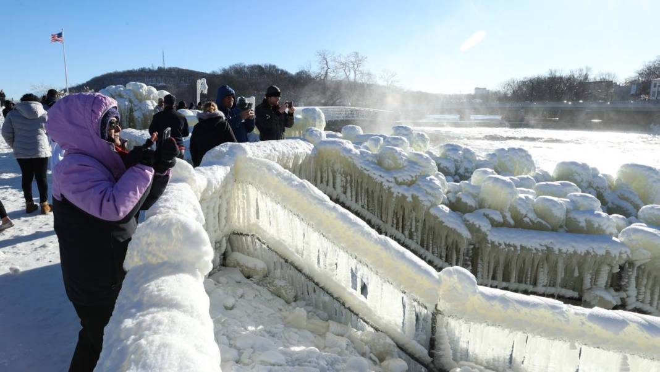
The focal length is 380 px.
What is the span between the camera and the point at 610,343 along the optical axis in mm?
2357

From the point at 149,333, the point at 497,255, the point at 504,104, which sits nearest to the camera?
the point at 149,333

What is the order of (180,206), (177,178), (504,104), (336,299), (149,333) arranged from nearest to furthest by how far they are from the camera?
1. (149,333)
2. (180,206)
3. (177,178)
4. (336,299)
5. (504,104)

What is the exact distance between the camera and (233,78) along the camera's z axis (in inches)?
2432

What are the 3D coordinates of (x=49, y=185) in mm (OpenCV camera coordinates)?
(-5557, -12, 7434)

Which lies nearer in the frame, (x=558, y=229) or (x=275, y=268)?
(x=275, y=268)

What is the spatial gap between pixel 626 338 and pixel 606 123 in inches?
1808

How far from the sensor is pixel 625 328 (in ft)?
7.68

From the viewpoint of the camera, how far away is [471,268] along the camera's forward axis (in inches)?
222

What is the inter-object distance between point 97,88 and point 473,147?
260 ft

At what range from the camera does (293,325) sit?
2.85 metres

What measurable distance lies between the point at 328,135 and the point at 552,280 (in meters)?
4.62

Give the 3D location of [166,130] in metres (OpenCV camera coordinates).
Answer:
(-0.86, -0.29, 1.98)

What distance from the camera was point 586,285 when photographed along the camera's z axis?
17.7ft

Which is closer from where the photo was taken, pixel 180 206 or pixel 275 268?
pixel 180 206

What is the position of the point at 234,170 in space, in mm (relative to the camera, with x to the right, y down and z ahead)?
(-863, -140, 3396)

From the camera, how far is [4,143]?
1355cm

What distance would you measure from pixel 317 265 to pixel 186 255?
5.01 feet

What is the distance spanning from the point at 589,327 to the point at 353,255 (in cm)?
159

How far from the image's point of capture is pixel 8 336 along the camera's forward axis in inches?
108

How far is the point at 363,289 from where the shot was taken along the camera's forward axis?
9.78 ft

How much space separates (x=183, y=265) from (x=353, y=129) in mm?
6939

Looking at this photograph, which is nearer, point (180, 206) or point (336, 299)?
point (180, 206)
